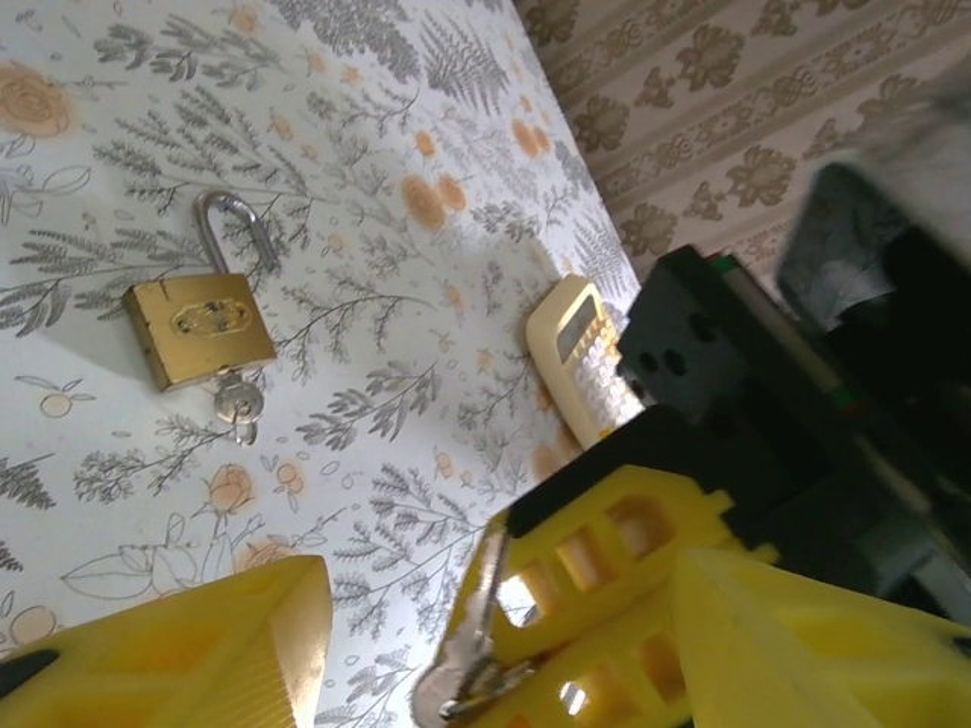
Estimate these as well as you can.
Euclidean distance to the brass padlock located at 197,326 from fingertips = 17.7 cm
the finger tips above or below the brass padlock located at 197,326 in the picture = below
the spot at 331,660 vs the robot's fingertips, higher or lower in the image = lower
